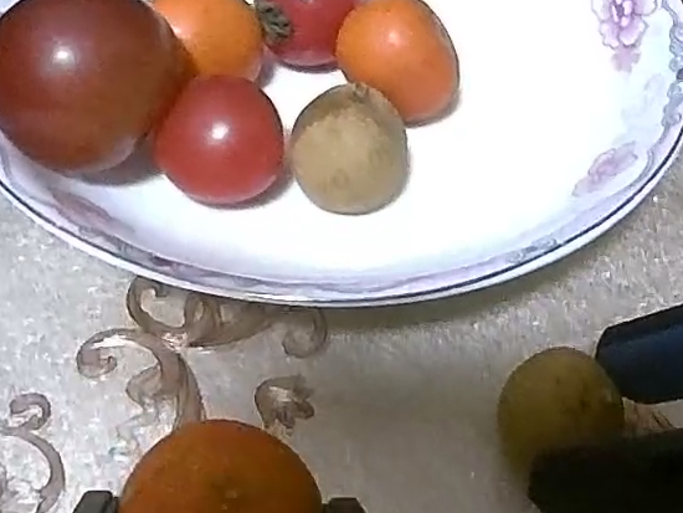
How wide does the large dark tomato at (85,70) measure (mm)?
=> approx. 41 mm
Checking: how far is the white flowered plate at (568,25) from my camera right now (mm)?
=> approx. 228 mm
